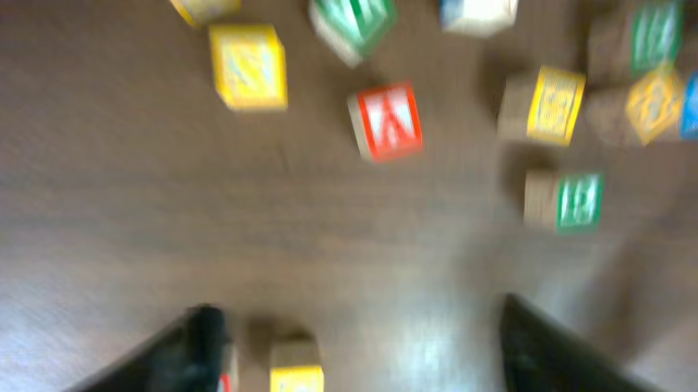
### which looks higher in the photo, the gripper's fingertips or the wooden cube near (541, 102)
In the photo, the wooden cube near (541, 102) appears higher than the gripper's fingertips.

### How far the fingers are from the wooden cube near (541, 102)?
Around 17.0cm, I'd say.

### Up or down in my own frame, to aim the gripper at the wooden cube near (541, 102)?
It's up in the gripper's frame.

